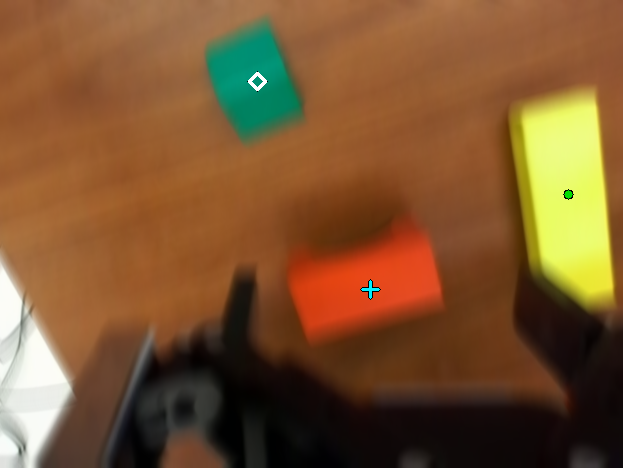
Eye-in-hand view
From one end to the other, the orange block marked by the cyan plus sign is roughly 61 millimeters.
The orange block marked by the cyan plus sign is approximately 32 millimeters in width.
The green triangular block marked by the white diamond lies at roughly 186 millimeters from the camera.
